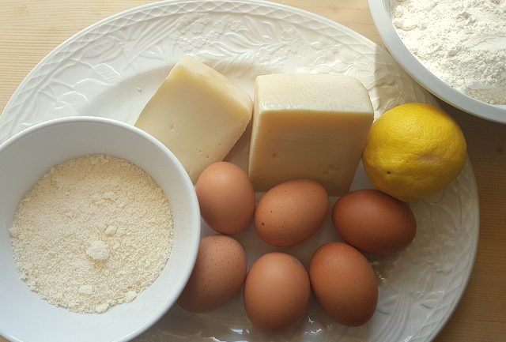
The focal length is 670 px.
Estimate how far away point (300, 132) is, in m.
0.442
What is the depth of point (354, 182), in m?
0.480
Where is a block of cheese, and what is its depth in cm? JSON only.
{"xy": [197, 114], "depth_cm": 46.3}
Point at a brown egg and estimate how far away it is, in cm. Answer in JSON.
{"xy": [344, 283], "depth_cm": 42.3}
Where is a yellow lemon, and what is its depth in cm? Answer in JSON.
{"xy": [414, 152], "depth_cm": 42.4}
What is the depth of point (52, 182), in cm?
43.8
